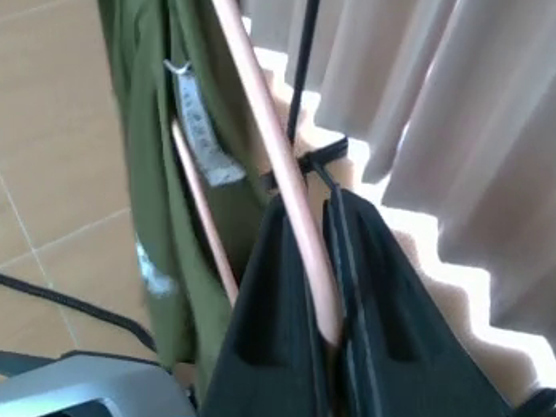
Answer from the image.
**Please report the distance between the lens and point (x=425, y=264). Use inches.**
44.3

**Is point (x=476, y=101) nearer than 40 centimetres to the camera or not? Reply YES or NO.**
NO

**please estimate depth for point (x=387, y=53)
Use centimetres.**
97.4

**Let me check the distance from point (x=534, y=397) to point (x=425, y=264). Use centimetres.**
32.8

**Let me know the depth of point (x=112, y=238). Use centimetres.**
115.1

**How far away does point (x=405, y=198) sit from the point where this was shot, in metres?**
1.163

